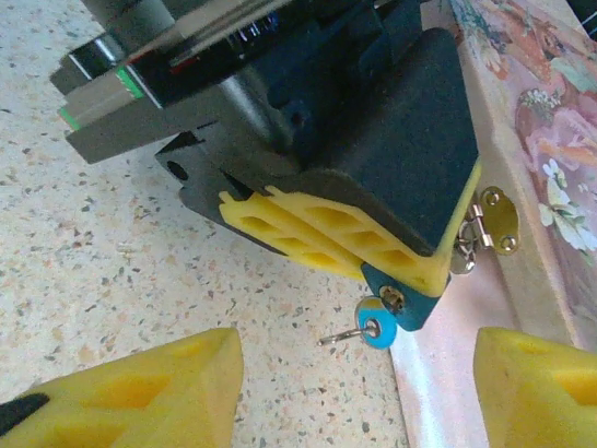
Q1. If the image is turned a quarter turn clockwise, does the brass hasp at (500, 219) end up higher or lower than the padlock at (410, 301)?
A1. lower

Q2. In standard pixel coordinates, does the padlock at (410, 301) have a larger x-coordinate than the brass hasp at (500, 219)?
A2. no

